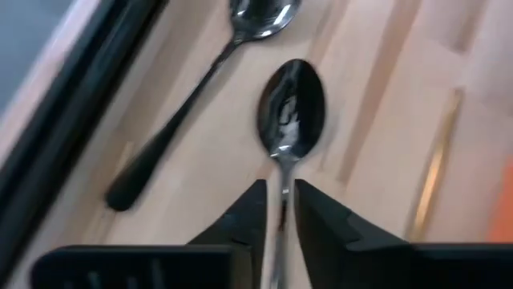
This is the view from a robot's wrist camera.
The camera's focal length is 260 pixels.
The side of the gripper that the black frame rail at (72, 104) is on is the left.
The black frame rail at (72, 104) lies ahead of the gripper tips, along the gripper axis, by 2.8 centimeters.
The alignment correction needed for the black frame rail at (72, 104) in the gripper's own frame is 10.1 centimeters left and 3.2 centimeters up.
